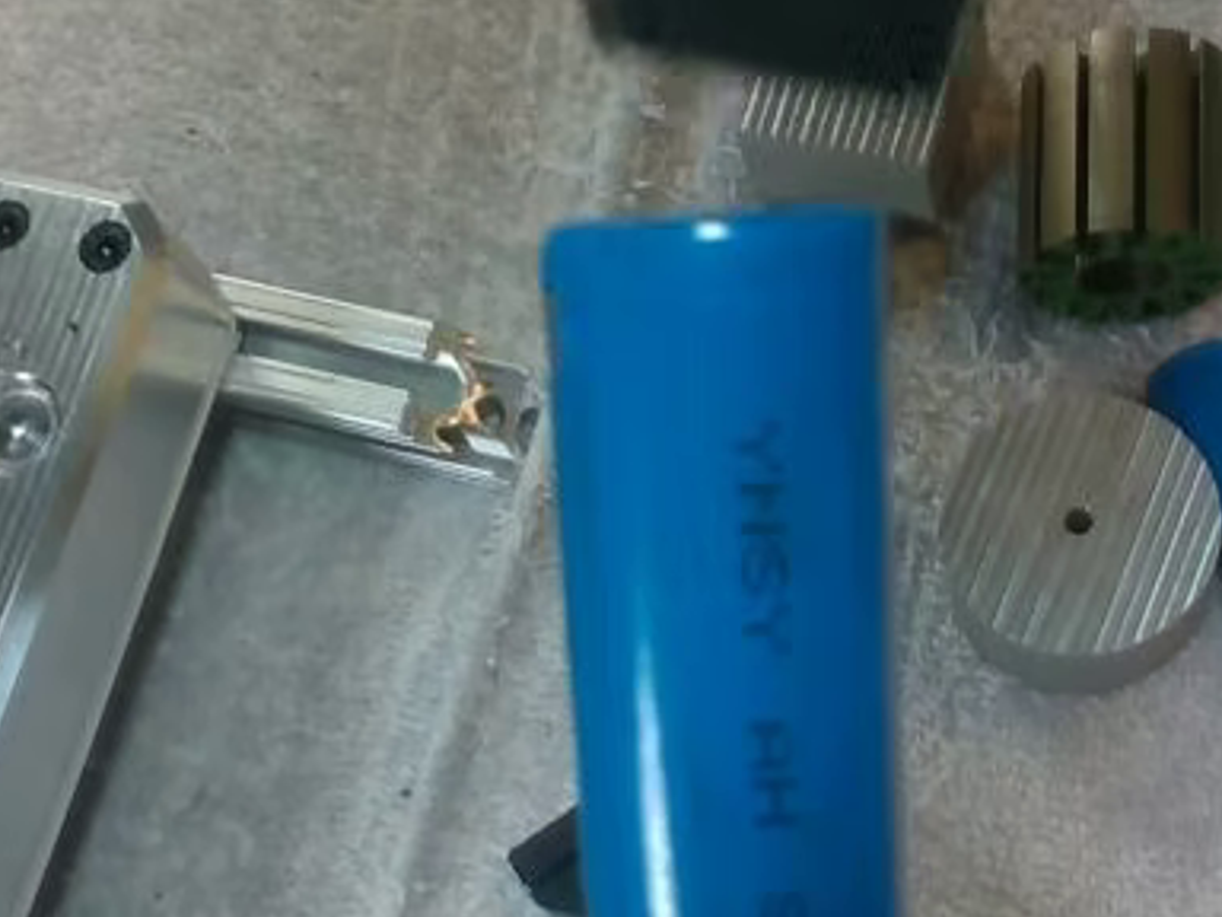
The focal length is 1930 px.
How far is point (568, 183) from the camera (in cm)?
39.7
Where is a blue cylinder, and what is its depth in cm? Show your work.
Pixel: (720, 460)
Opposite edges: (581, 790), (893, 777)
Size in the image = sqrt((893 - 581)**2 + (790 - 777)**2) = 312 px
Real size ~ 1.4 cm
Distance from the camera = focal length * real size / size in the image = 1930 * 1.4 / 312 = 8.7 cm
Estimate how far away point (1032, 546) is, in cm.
33.4
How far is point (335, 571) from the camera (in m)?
0.383
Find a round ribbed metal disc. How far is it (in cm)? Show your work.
Pixel: (1080, 514)
Opposite edges: (1081, 393), (1081, 689)
Size in the image = 689 - 393 = 296 px
Real size ~ 5.2 cm
Distance from the camera = focal length * real size / size in the image = 1930 * 5.2 / 296 = 33.9 cm
